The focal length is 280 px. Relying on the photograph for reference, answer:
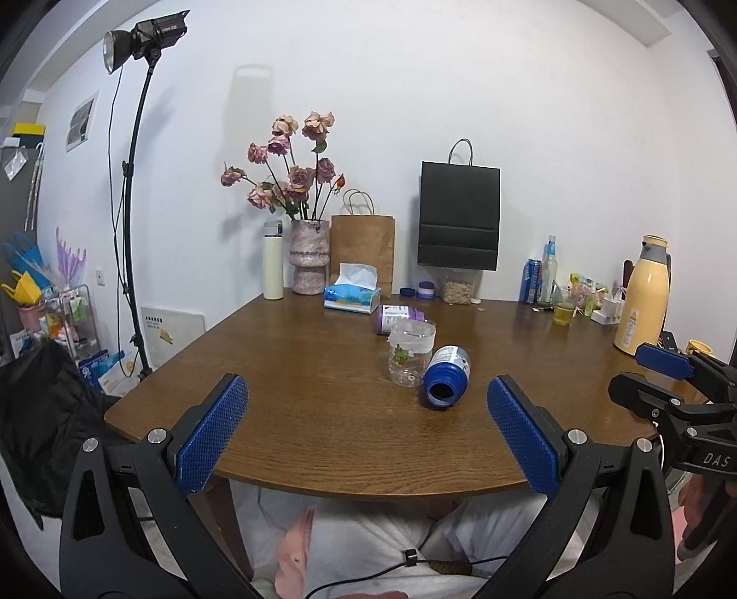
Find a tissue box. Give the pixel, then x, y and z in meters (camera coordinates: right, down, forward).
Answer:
[353,297], at (-0.034, 0.010, 0.746)

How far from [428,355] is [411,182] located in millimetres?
688

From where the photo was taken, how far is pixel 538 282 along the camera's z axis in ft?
2.992

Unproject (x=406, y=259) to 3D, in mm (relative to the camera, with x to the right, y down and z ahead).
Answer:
(140, -121, 973)

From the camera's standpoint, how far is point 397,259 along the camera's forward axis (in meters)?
0.976

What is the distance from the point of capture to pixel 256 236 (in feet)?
3.207

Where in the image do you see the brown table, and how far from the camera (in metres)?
(295,369), 0.449 metres

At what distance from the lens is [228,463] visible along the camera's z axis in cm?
23.4

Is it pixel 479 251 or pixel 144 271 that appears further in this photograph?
pixel 144 271

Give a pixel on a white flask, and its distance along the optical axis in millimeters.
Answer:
[273, 261], 803 millimeters

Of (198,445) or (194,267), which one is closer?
(198,445)

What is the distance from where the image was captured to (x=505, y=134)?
2.713ft

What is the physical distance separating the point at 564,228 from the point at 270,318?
1.093 m

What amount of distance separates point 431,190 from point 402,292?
14.02 inches

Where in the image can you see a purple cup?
(397, 317)

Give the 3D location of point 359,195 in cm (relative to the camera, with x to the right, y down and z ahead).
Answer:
(-2.3, -33.5, 92.2)

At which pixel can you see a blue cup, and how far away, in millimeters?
(446, 383), 339 millimeters

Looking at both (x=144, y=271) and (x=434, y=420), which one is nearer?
(x=434, y=420)

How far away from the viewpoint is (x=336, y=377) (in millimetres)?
436

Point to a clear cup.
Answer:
[410, 353]

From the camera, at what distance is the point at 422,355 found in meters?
0.395

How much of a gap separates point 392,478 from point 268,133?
3.518 feet

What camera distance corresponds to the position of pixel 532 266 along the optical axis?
35.74 inches
